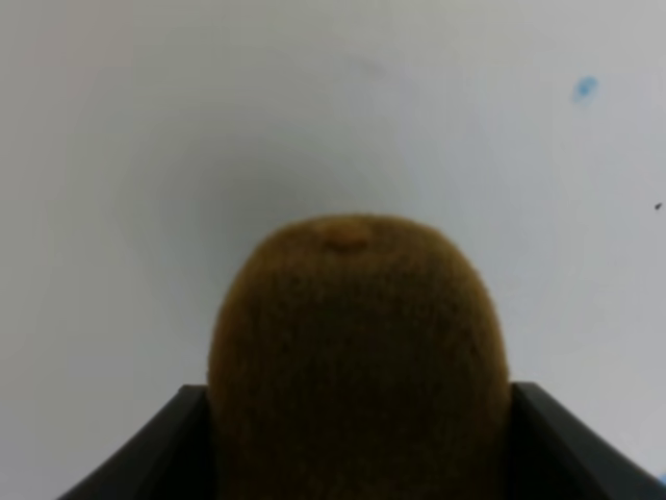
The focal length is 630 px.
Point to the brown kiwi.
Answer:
[357, 353]

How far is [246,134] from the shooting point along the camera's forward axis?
6.63 inches

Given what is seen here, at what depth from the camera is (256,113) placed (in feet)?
0.544

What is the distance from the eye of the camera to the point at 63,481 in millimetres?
220

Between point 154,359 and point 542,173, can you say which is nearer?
point 542,173

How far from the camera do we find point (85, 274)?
18.8 cm

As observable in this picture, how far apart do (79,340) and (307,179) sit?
89 millimetres

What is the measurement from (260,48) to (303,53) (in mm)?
11

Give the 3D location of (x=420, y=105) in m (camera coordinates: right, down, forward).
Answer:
(0.023, -0.036, 0.162)

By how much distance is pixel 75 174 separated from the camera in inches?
6.94

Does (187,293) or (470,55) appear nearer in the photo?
(470,55)

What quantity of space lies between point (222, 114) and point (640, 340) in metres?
0.133

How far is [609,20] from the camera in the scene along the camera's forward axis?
0.152 m

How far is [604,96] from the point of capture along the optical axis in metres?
0.158

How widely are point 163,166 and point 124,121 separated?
0.015 m

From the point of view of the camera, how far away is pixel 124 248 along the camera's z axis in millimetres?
184

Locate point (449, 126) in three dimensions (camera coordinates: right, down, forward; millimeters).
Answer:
(30, -31, 164)
